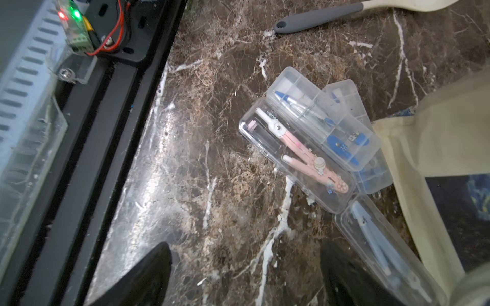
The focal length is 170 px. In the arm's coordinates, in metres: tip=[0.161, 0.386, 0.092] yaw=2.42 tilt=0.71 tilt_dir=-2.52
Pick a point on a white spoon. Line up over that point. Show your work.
White spoon: pixel (296, 22)
Going straight down, the gripper lands at: (229, 224)
Error right in the image ≈ 0.080 m
Error up in the image ≈ 0.229 m
Image right, in the arm's axes = (cos(yaw), sin(yaw)) = (cos(2.42), sin(2.42)) = (-0.751, 0.661)
Image up, in the arm's axes = (-sin(yaw), cos(yaw)) = (-0.661, -0.751)
Move = error right × image right + error up × image up = 0.080 × (-0.751, 0.661) + 0.229 × (-0.661, -0.751) = (-0.211, -0.119) m
New position = tip + move = (0.161, 0.386) + (-0.211, -0.119) = (-0.050, 0.267) m
Distance to move = √((-0.211)² + (-0.119)²) = 0.242 m
Already lined up (within 0.02 m)? 0.242 ≥ 0.02, so no
